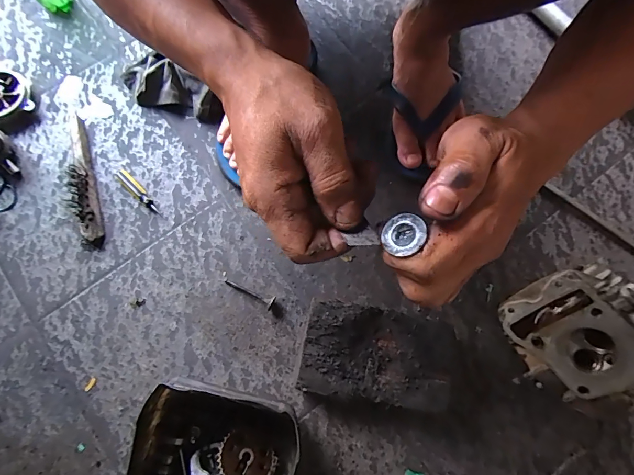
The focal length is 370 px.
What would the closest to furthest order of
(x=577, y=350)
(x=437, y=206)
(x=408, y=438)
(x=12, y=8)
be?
(x=437, y=206) → (x=577, y=350) → (x=408, y=438) → (x=12, y=8)

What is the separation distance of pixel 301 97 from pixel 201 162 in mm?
360

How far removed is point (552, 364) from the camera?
1.432 feet

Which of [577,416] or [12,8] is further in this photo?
[12,8]

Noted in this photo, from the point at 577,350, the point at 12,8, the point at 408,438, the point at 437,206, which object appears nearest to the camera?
the point at 437,206

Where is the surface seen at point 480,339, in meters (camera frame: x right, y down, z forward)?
(0.209, 0.132, 0.498)

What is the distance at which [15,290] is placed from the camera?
0.454 meters

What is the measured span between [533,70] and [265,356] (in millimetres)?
593

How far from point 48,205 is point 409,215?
19.83 inches

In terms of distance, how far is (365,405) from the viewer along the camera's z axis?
47.2 centimetres

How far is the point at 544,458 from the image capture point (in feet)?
1.539

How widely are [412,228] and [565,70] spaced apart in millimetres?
168

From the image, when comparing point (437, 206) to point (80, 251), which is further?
point (80, 251)

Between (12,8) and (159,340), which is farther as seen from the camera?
(12,8)

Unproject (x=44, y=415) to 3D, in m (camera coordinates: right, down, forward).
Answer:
(-0.336, 0.219, 0.424)

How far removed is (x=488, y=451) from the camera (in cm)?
47.1

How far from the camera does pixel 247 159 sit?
0.205 metres

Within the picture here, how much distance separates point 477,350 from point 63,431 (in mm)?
527

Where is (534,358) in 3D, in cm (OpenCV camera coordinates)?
(24.7, 13.8, 44.7)

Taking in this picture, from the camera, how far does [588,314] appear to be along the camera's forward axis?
1.321 ft

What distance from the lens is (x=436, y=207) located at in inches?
7.71

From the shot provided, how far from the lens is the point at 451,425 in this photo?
474 millimetres

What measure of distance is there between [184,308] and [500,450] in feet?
1.417
